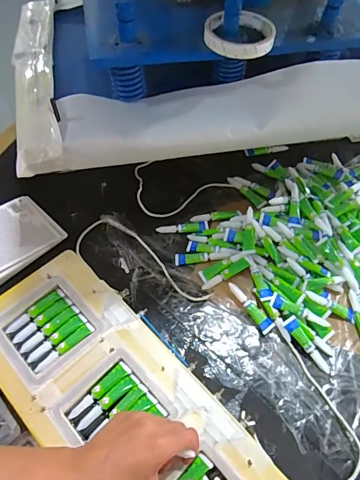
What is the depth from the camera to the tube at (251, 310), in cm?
50.9
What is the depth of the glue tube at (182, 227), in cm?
58.9
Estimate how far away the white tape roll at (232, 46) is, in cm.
47.6
